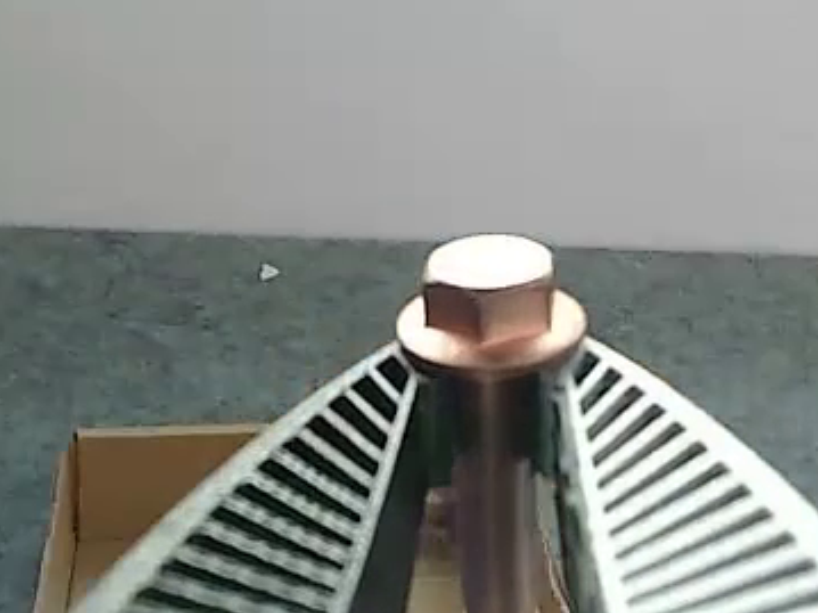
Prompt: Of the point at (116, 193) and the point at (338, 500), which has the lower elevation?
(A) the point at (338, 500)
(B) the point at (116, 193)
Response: B

